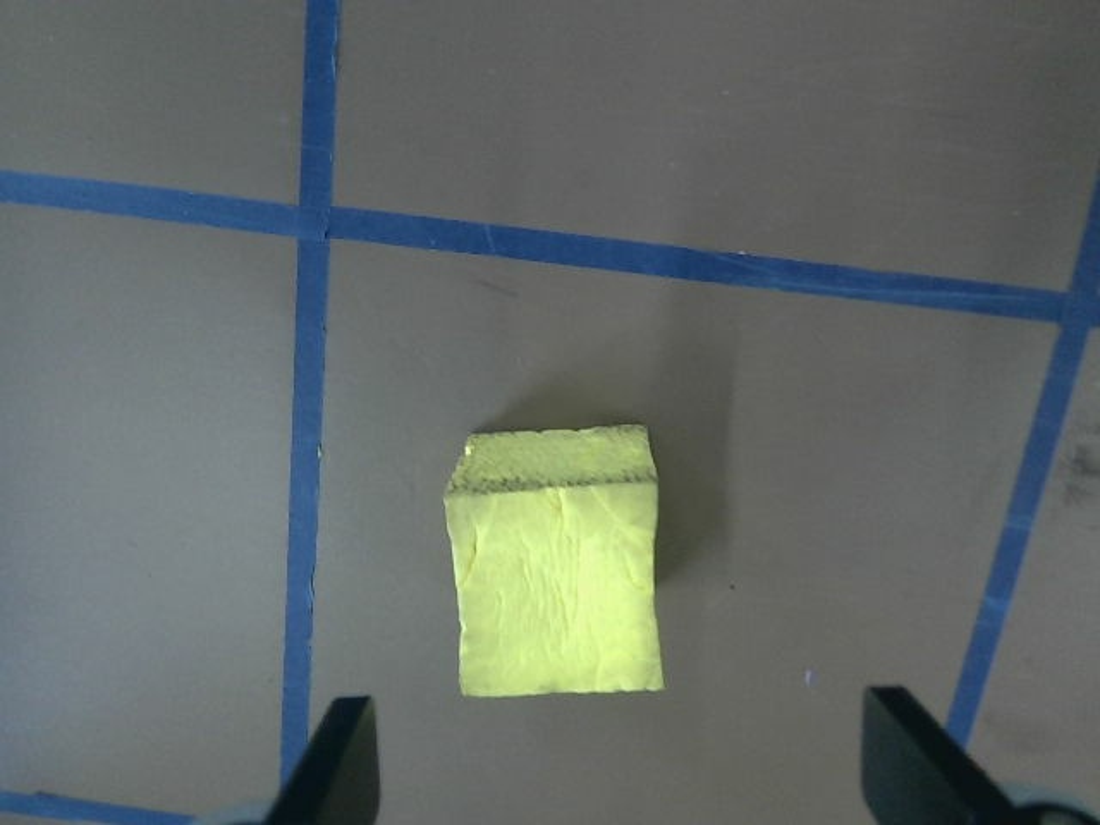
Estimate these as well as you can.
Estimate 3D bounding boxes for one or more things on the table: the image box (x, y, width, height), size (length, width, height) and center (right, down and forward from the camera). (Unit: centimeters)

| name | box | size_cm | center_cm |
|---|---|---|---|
| yellow block | [445, 425, 218, 271] | [6.2, 5.5, 6.0] | [0.3, 4.0, 24.4] |

